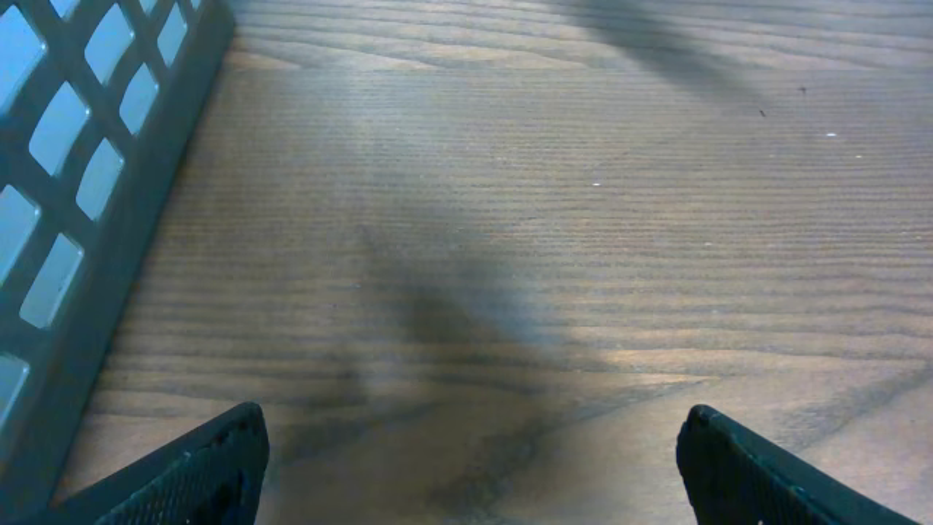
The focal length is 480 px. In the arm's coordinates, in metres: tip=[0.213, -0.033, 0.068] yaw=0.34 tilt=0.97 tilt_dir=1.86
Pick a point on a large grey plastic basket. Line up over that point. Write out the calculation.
Large grey plastic basket: at (108, 60)
Going straight down, the gripper lands at: (448, 473)
Error right in the image ≈ -0.112 m
Error up in the image ≈ 0.109 m
Image right, in the arm's axes = (cos(yaw), sin(yaw)) = (cos(0.34), sin(0.34)) = (0.943, 0.333)
Image up, in the arm's axes = (-sin(yaw), cos(yaw)) = (-0.333, 0.943)
Move = error right × image right + error up × image up = -0.112 × (0.943, 0.333) + 0.109 × (-0.333, 0.943) = (-0.142, 0.065) m
Goal = tip + move = (0.213, -0.033) + (-0.142, 0.065) = (0.071, 0.032) m
Length of the move = √((-0.142)² + 0.065²) = 0.156 m
Lined up to begin with (within 0.02 m)? 0.156 ≥ 0.02, so no
